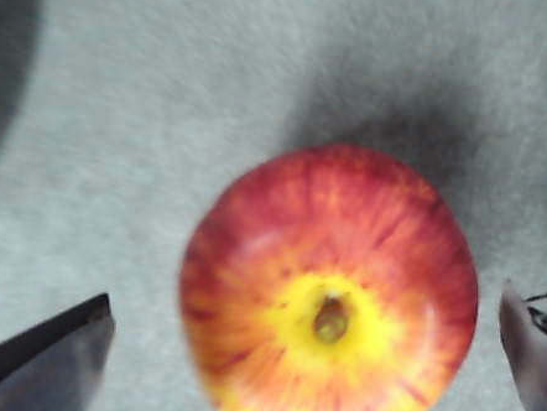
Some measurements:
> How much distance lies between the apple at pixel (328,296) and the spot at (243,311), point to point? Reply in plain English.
Between the apple at pixel (328,296) and the spot at (243,311), the distance is 2 centimetres.
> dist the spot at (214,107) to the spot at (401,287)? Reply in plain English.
In the real scene, the spot at (214,107) and the spot at (401,287) are separated by 10 centimetres, point to point.
